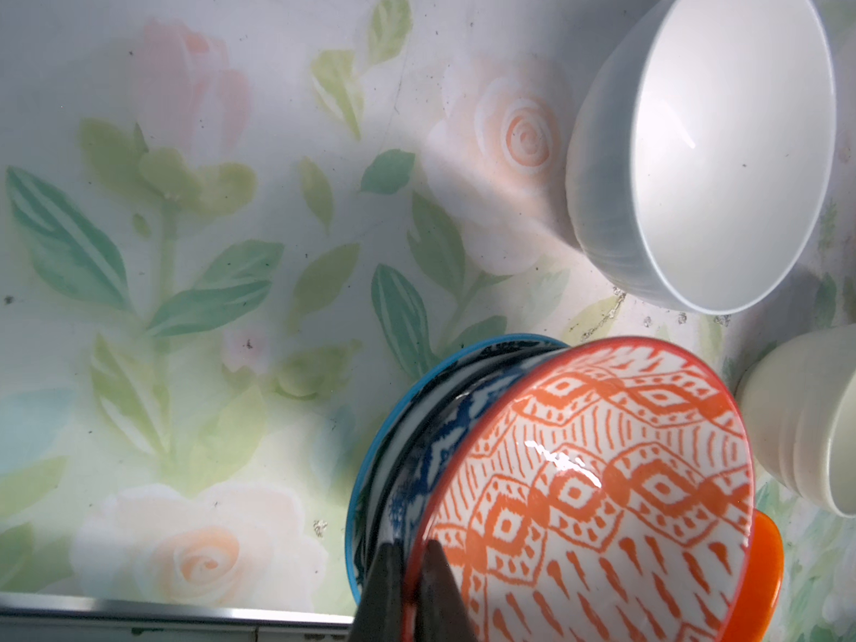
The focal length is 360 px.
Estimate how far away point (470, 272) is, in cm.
17.9
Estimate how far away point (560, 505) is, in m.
0.141
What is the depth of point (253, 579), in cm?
16.5
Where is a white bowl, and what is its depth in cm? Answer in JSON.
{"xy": [702, 143], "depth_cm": 18.5}
